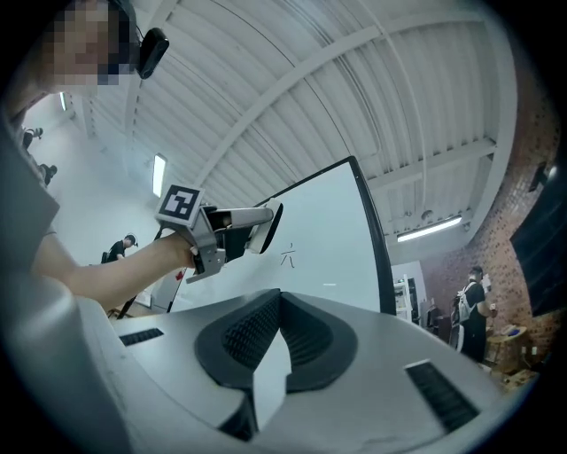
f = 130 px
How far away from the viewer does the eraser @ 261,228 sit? Approximately 25 centimeters.
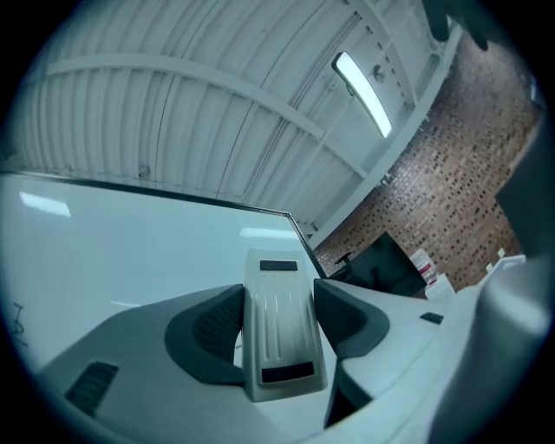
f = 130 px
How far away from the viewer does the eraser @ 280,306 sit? Approximately 8 centimeters.
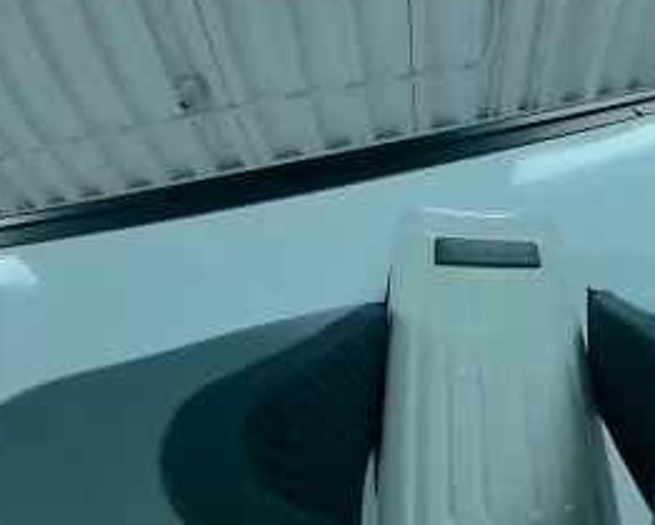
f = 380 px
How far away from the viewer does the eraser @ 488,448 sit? Approximately 8 centimeters.
